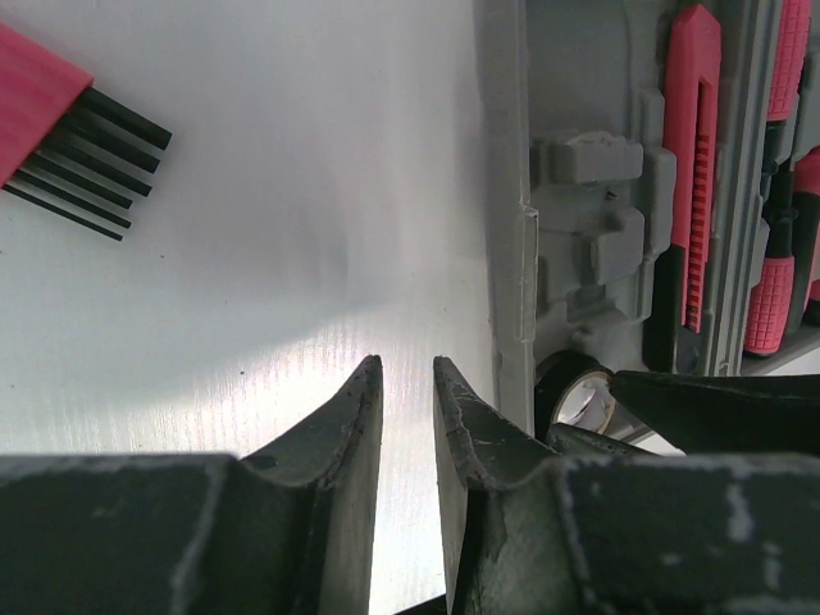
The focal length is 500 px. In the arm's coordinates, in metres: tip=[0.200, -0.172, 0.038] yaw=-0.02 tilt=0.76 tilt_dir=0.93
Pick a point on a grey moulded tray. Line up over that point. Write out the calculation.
Grey moulded tray: at (570, 69)
Spot straight below the gripper: (365, 340)
Error right in the image ≈ 0.080 m
Error up in the image ≈ 0.092 m
Image right, in the arm's axes = (cos(yaw), sin(yaw)) = (cos(-0.02), sin(-0.02)) = (1.000, -0.020)
Image up, in the arm's axes = (-sin(yaw), cos(yaw)) = (0.020, 1.000)
Move = error right * image right + error up * image up = 0.080 * (1.000, -0.020) + 0.092 * (0.020, 1.000) = (0.082, 0.090) m
Target = tip + move = (0.200, -0.172) + (0.082, 0.090) = (0.282, -0.082) m
Distance to move = sqrt(0.082^2 + 0.090^2) = 0.122 m
Lined up already (within 0.02 m)? 0.122 >= 0.02, so no
